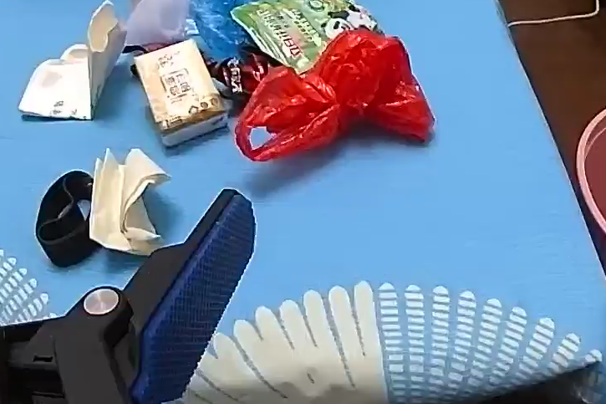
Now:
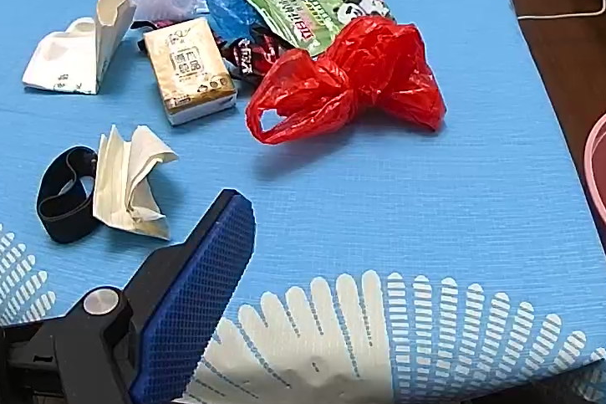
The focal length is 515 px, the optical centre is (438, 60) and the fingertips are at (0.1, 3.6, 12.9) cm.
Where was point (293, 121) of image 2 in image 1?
[282, 138]
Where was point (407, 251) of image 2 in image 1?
[399, 260]
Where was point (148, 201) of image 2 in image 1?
[143, 221]
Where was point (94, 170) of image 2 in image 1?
[91, 193]
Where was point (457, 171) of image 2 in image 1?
[447, 179]
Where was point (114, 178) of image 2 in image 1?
[109, 200]
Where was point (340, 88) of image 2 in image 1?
[327, 103]
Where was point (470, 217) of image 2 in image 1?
[460, 224]
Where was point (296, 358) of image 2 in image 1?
[291, 370]
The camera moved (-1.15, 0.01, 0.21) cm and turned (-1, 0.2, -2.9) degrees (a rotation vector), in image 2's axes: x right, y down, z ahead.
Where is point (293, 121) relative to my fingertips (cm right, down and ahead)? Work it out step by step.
Match in image 1: (282, 138)
Lens distortion: too large to triangulate
Estimated depth ≈ 31.7 cm
Right of the camera ≈ -9.2 cm
Down from the camera ≈ 3.9 cm
From the fingertips = (right, down, depth) - fingertips = (-9.2, 3.9, 31.7) - (0.1, 3.6, 12.9) = (-9.3, 0.3, 18.8) cm
Is that point where the fingertips would close? no
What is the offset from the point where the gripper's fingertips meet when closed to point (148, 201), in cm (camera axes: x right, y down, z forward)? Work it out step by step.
Match in image 1: (143, 221)
Lens distortion: too large to triangulate
Estimated depth ≈ 25.0 cm
Right of the camera ≈ -16.4 cm
Down from the camera ≈ 7.9 cm
From the fingertips = (right, down, depth) - fingertips = (-16.4, 7.9, 25.0) - (0.1, 3.6, 12.9) = (-16.5, 4.3, 12.1) cm
Is that point where the fingertips would close? no
